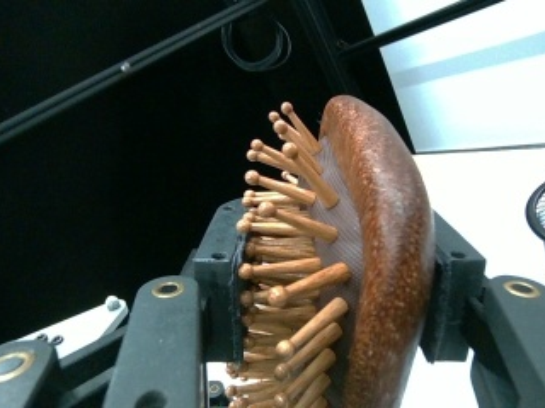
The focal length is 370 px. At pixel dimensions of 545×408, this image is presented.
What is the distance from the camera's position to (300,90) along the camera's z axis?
1515 mm

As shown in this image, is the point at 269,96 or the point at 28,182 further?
the point at 269,96

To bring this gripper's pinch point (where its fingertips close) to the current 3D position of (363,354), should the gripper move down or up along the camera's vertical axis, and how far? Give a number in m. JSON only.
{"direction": "down", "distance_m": 0.021}

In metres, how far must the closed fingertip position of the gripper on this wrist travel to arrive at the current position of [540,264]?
0.279

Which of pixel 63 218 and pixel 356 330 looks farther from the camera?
pixel 63 218

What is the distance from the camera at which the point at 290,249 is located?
9.1cm

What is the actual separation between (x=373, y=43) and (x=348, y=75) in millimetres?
194

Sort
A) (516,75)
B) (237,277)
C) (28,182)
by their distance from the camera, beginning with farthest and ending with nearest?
(516,75) > (28,182) > (237,277)

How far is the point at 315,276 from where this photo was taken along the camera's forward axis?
0.262 ft

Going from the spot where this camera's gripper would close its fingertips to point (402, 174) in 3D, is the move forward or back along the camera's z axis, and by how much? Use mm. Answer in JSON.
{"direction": "back", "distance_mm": 40}

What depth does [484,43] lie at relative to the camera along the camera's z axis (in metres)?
1.253

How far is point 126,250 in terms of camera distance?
1.261 meters

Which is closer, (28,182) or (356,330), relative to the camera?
(356,330)

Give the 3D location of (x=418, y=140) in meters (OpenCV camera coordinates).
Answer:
(0.686, -0.300, 1.707)

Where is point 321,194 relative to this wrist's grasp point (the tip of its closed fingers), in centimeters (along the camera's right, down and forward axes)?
(-0.2, -0.9, -2.1)

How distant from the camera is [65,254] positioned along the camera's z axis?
117.3 cm

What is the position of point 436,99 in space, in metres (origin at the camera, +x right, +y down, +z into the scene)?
(0.690, -0.439, 1.516)

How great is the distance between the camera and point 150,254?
4.276 ft

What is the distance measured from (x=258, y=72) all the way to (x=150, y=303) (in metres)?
1.480

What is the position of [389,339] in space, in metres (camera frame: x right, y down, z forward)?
(0.021, 0.024, 0.064)

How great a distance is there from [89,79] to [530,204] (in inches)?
46.77

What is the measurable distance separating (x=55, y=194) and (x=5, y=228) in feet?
0.517

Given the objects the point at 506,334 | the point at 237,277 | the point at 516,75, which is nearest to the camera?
the point at 506,334

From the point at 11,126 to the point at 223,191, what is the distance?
67.8cm

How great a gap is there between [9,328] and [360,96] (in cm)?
143.7

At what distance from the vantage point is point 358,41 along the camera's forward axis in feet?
4.450

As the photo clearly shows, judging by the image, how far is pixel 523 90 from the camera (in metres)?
1.253
